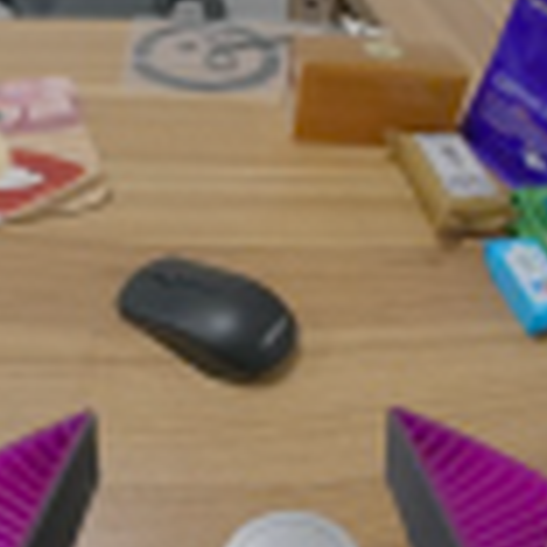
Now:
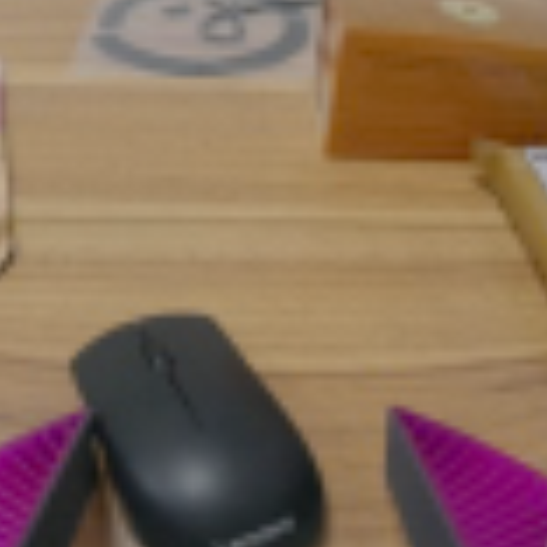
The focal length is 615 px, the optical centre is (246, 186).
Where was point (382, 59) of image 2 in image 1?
[328, 82]
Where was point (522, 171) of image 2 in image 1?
[412, 148]
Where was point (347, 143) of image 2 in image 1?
[306, 133]
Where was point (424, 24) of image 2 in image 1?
[355, 60]
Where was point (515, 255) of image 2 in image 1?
[408, 195]
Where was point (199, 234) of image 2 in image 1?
[220, 182]
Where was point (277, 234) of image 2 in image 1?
[265, 183]
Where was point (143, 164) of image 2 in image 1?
[181, 145]
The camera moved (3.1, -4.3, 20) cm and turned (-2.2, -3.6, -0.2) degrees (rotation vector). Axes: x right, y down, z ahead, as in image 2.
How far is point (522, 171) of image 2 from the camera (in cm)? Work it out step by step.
Same point in image 1: (412, 148)
Lens distortion: too large to triangulate
Depth by eye ≈ 28.4 cm
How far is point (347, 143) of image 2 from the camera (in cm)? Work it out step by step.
Same point in image 1: (306, 133)
Lens distortion: small
Without the rotation = (306, 133) rotated by (2.2, 3.6, 0.2) degrees = (346, 109)
Disparity in y = 109 - 143 = -34 px
Pixels from centre = 109 - 186 = -77 px
Depth = (focal length × move down - pixels from centre × move ahead) / disparity = (615 × (-4.3) - (-77) × 20) / (-34) = (-2644.5 - (-1540)) / (-34) = -1104.5 / (-34) = 32.5 cm
